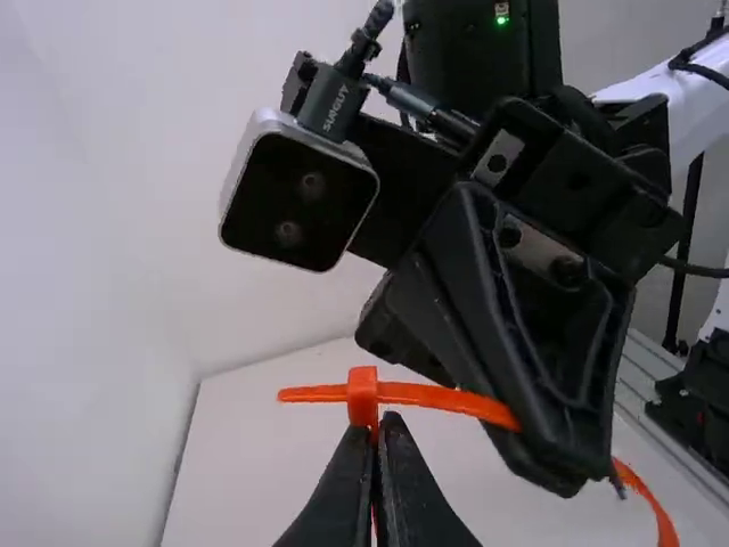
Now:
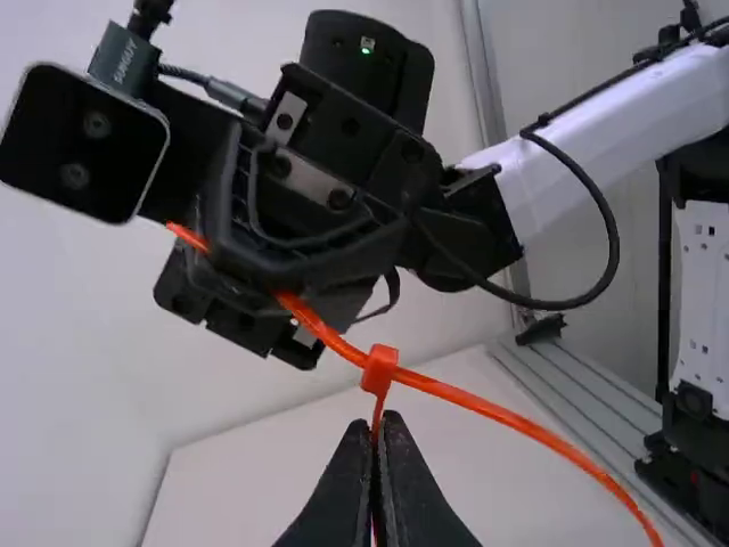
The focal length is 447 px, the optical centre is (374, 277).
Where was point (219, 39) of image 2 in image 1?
out of view
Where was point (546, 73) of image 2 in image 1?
[584, 18]
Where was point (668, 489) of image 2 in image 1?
[674, 426]
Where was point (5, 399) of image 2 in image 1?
[60, 325]
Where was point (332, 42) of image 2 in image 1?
moved
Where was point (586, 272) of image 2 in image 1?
hidden
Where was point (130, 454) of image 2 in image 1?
[165, 382]
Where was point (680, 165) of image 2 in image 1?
moved
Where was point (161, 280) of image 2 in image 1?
moved
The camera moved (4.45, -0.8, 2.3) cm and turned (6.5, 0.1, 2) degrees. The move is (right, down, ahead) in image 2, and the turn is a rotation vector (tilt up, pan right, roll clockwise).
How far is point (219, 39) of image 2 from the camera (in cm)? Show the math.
Same point in image 1: out of view, so can't triangulate
Depth: about 71.0 cm
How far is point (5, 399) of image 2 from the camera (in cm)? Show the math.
Same point in image 1: (60, 325)
Lens distortion: small
Corrected for the turn = (60, 325) rotated by (-6.5, -0.1, -2) degrees = (55, 389)
Shift in x = 55 - 5 = 50 px
Pixels from centre = 55 - 374 = -319 px
Depth = (focal length * move right - pixels from centre * move ahead) / shift = (447 * 4.45 - (-319) * 2.3) / 50 = (1989.15 - (-733.7)) / 50 = 2722.85 / 50 = 54.5 cm
